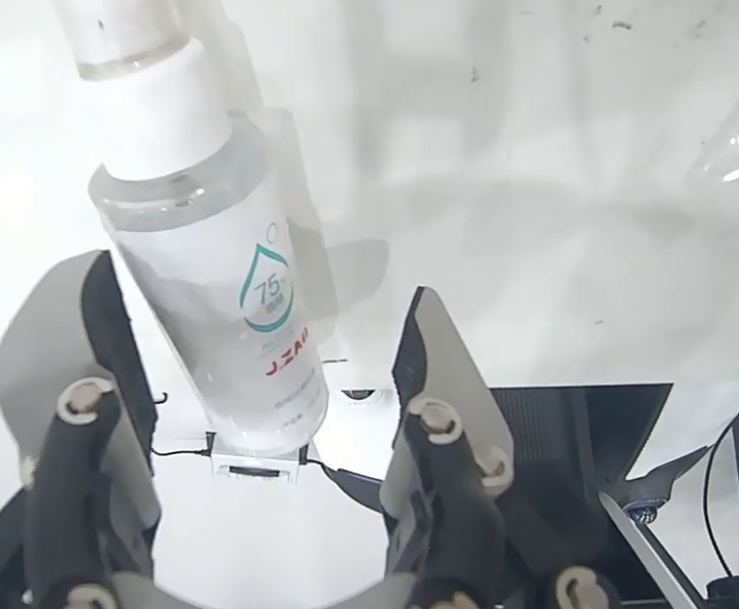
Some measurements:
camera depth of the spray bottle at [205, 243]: 0.092 m
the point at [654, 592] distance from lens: 0.672 m
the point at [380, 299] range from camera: 0.155 m
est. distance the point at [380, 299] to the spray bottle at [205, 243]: 0.072 m
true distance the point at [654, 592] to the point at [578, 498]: 0.141 m
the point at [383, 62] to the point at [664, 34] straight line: 0.057 m
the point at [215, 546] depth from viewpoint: 1.471 m
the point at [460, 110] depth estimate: 0.116 m
